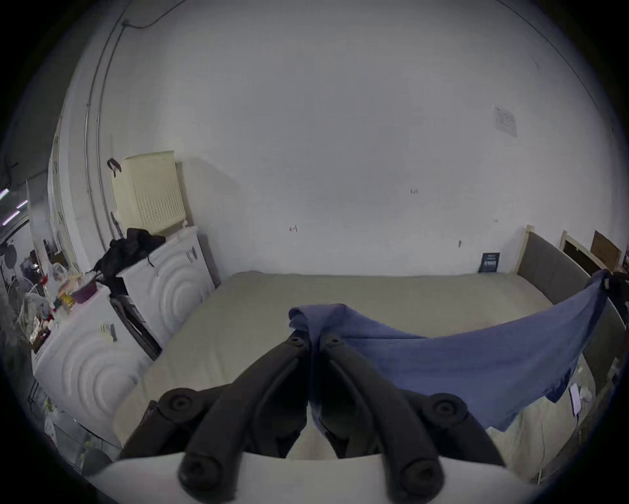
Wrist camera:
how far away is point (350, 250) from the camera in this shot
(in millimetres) About 1026 millimetres from the camera.
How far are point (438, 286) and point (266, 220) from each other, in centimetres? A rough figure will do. Roughly 103 centimetres.
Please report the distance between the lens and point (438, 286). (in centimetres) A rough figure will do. Looks like 87 centimetres.
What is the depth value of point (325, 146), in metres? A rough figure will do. Roughly 0.80 metres.
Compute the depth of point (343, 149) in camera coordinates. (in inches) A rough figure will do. Around 31 inches.
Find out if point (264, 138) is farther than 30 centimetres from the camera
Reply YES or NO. YES
